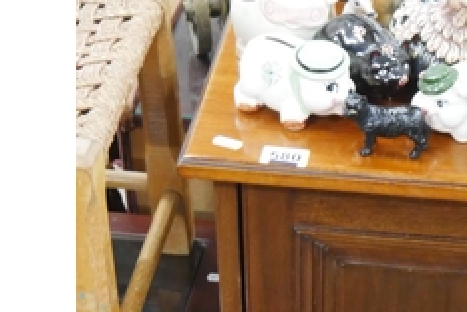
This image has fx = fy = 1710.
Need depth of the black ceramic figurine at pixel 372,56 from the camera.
5.4 ft
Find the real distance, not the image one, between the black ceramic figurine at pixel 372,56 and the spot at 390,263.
0.7 ft
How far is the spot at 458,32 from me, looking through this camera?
5.5 ft
